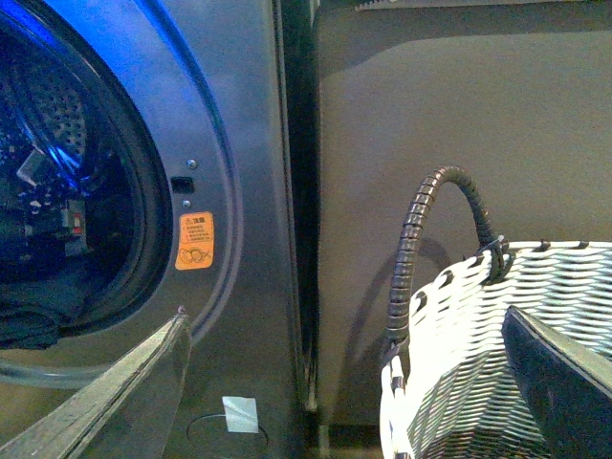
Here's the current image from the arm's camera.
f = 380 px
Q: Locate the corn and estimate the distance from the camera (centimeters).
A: The camera can't see the corn from here.
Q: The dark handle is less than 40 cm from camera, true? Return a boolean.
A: True
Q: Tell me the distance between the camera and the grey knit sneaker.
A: I can't spot any grey knit sneaker.
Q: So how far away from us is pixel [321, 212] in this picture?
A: I'd estimate 35.3 cm.
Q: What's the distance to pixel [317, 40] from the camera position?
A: I'd say 27.9 cm.
